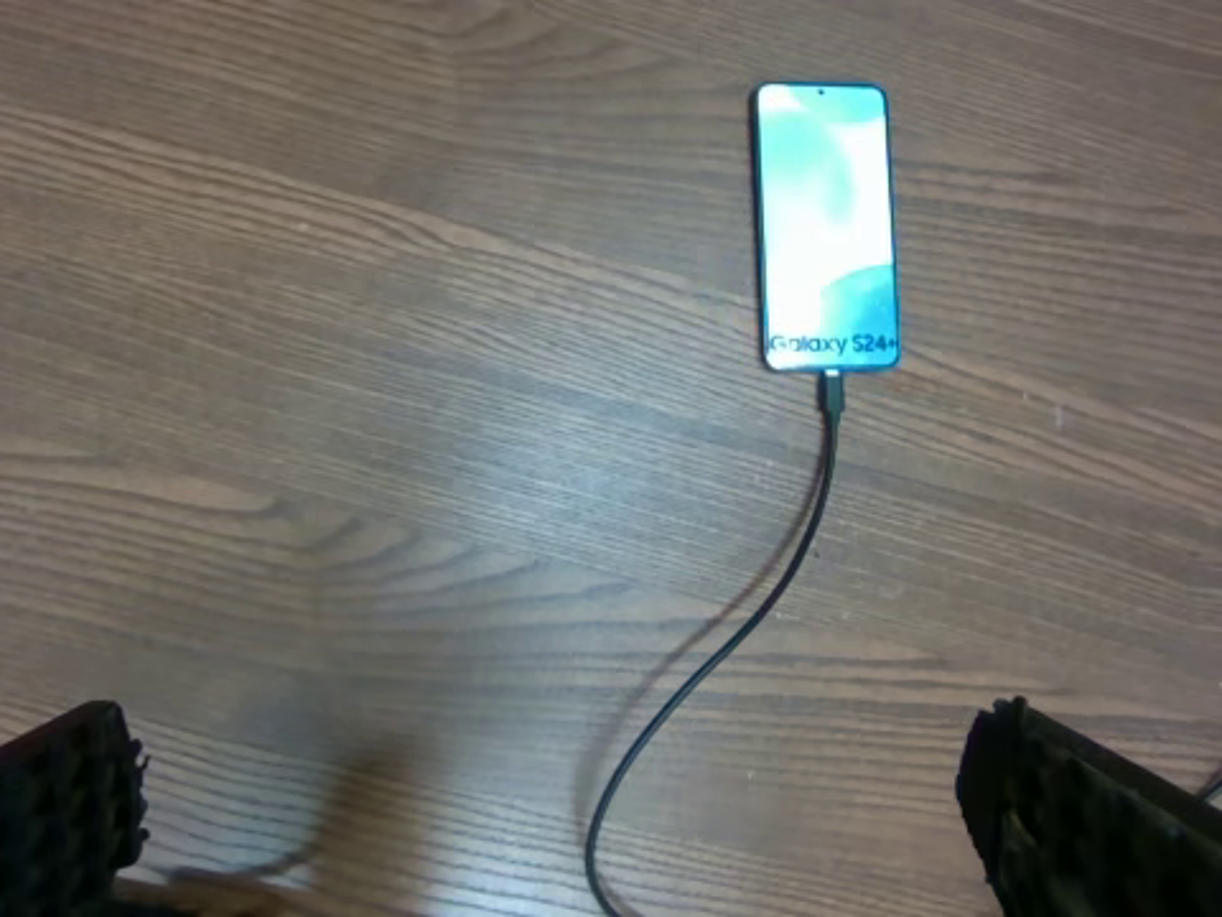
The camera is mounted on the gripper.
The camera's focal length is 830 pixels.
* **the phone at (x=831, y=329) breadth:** 74 mm
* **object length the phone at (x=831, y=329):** 154 mm
